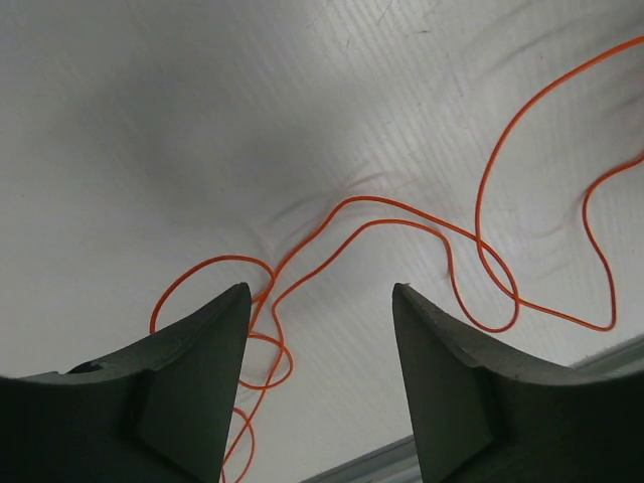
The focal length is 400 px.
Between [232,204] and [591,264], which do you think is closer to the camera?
[232,204]

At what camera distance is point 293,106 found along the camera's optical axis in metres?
0.15

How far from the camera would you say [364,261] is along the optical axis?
0.19 metres

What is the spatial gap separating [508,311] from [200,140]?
7.22 inches

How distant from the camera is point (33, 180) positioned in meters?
0.15

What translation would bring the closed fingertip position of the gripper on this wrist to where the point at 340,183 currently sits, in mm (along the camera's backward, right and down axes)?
(-20, 9, -45)

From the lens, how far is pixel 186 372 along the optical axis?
3.20 inches

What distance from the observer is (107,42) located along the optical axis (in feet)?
0.44

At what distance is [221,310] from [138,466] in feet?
0.16

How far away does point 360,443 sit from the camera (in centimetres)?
27.0

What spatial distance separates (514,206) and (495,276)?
0.131ft

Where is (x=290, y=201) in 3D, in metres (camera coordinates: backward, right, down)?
(-0.171, -0.015, -0.020)

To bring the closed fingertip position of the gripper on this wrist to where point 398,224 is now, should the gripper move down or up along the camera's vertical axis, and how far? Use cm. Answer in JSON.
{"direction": "up", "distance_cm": 2.8}

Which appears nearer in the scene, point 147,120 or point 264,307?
point 147,120

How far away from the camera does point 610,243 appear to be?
20.4cm

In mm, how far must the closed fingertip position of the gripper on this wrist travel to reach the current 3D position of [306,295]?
50

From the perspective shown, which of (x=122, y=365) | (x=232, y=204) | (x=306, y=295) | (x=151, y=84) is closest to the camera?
(x=122, y=365)

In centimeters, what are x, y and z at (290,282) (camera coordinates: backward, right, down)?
(-19.3, -1.7, 1.7)

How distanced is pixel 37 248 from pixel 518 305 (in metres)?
0.24

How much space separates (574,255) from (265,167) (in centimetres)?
16.5

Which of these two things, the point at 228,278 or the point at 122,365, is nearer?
the point at 122,365

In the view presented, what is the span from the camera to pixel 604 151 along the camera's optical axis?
0.18 meters

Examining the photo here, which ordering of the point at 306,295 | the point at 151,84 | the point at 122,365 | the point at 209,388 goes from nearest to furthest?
the point at 122,365 → the point at 209,388 → the point at 151,84 → the point at 306,295

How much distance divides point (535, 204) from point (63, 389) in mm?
196

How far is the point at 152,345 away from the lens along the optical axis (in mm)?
87

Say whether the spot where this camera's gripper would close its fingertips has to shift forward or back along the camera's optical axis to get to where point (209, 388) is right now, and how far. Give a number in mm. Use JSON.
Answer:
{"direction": "back", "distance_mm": 53}

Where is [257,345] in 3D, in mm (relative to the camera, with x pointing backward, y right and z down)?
(-212, -36, 53)
